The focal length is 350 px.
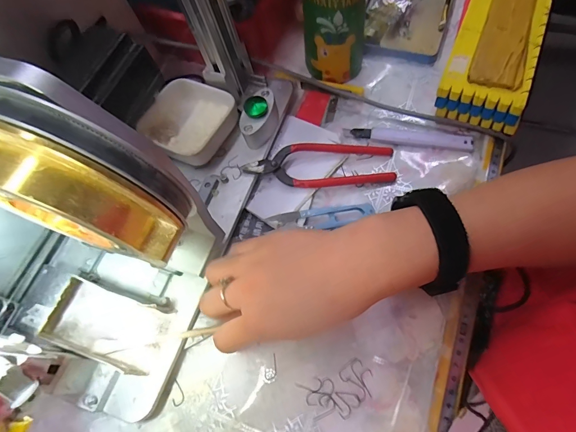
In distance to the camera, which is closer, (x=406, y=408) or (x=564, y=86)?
(x=406, y=408)

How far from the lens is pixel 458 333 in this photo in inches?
10.97

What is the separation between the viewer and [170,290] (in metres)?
0.311

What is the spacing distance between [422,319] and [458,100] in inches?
8.33

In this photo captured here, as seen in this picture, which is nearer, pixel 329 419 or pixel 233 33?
pixel 329 419

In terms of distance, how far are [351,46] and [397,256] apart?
25.9cm

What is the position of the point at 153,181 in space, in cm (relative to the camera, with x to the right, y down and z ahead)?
(-6.6, -1.7, 18.4)

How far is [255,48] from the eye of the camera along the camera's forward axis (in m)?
0.402

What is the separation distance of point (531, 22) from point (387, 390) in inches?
14.68

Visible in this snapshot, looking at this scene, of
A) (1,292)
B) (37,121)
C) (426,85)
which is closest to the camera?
(37,121)

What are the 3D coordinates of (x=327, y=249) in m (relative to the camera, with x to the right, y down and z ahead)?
(0.026, 0.022, 0.225)

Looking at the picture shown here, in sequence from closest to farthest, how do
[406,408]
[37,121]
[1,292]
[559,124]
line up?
[37,121] → [406,408] → [1,292] → [559,124]

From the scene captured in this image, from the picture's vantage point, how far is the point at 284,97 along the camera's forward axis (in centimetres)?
38.3

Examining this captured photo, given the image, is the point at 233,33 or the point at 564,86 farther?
the point at 564,86

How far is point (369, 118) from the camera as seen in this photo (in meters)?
0.381

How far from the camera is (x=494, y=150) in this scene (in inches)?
13.40

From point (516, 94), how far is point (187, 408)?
39.5 centimetres

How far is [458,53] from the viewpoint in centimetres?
34.0

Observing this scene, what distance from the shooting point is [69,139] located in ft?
0.529

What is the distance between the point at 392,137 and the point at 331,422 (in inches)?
10.58

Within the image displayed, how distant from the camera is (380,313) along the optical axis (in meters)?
0.294

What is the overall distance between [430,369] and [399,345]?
0.029 meters

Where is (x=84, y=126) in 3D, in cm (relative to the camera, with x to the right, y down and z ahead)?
(-8.9, -3.9, 16.6)
